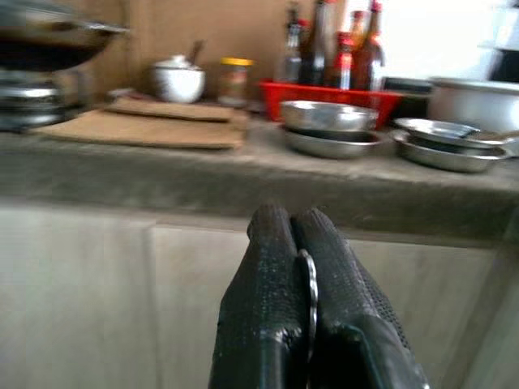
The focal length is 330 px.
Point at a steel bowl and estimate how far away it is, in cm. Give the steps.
Location: (302, 115)
Endpoints: (281, 115), (377, 115)
Span in the image = 377 - 281 = 96 px
Physical span: about 13.5 cm
Depth = focal length * physical span / span in the image = 330 * 13.5 / 96 = 46.4 cm
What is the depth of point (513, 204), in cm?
38.5
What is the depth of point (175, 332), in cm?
49.3
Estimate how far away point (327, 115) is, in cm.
43.8
